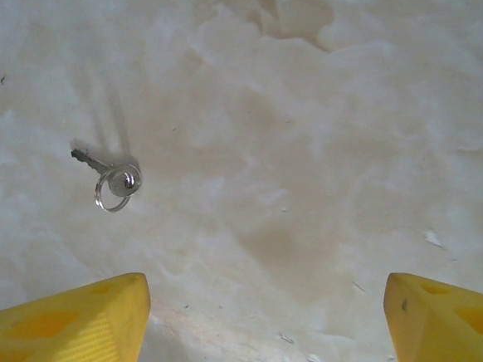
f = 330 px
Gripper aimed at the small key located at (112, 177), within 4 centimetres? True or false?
False
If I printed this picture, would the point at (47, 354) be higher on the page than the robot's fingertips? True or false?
False
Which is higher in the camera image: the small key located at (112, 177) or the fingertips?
The small key located at (112, 177)
